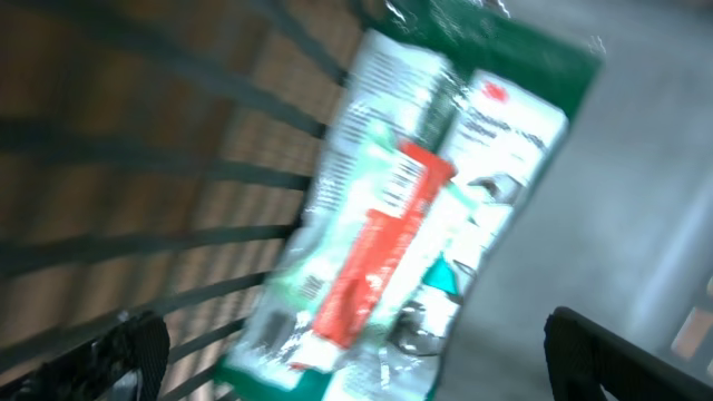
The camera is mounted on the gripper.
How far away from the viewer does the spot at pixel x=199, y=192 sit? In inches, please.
6.1 inches

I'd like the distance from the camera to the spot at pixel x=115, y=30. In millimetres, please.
96 millimetres

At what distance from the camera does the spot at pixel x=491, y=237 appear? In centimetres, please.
21.6 centimetres

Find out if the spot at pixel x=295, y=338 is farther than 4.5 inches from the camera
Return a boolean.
true

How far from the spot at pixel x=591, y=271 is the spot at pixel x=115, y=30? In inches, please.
10.1 inches

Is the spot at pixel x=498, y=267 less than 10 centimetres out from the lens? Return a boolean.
false

